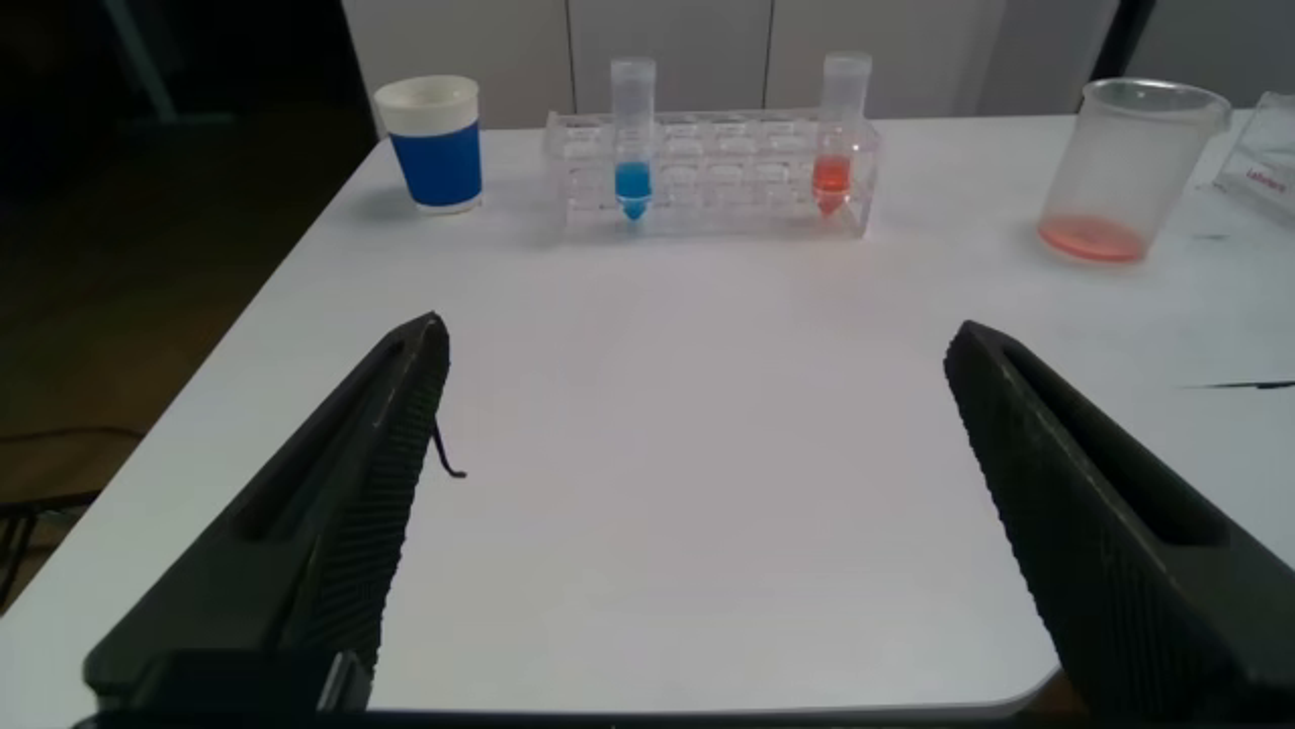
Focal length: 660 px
the blue-and-white paper cup width (centimeters): 6.2
longest side of the blue-and-white paper cup (centimeters): 10.7
